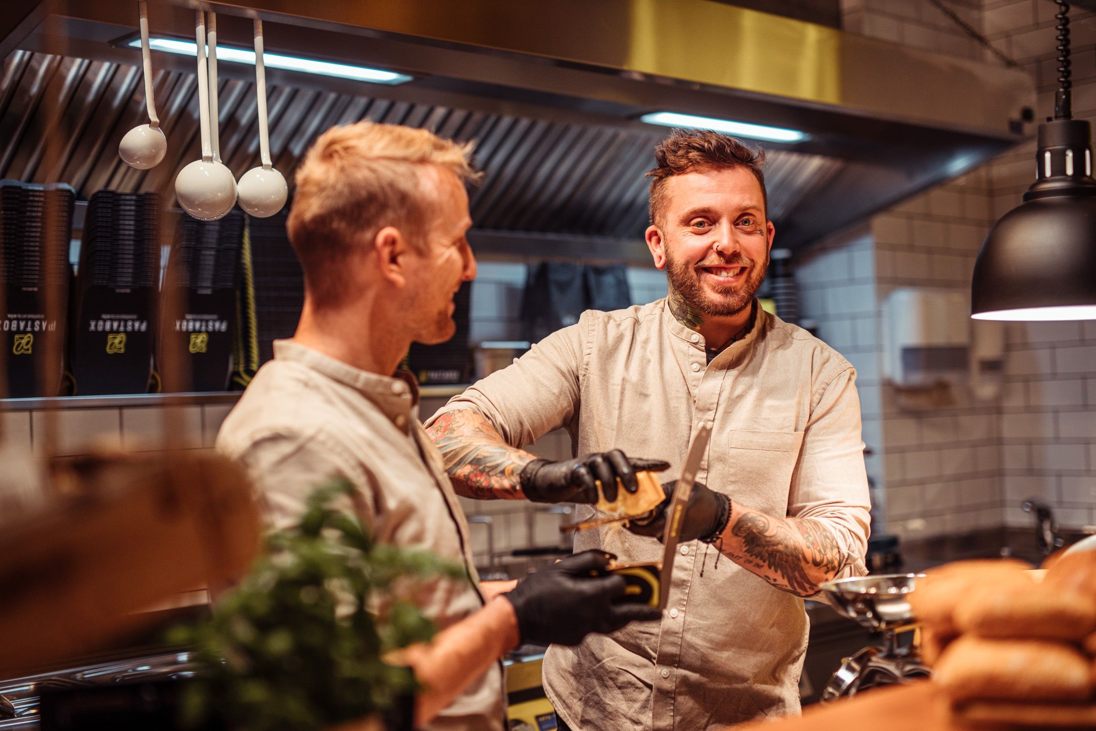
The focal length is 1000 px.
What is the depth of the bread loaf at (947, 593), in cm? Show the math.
Edges: (923, 626), (1019, 562)
Physical size ≈ 12.1 cm
Size in the image = √((1019 - 923)² + (626 - 562)²) = 115 px
Depth = focal length · physical size / size in the image = 1000 · 12.1 / 115 = 105.2 cm
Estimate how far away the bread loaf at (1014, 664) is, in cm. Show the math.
Edges: (932, 667), (1092, 668)
Physical size ≈ 14.8 cm
Size in the image = √((1092 - 932)² + (668 - 667)²) = 160 px
Depth = focal length · physical size / size in the image = 1000 · 14.8 / 160 = 92.5 cm
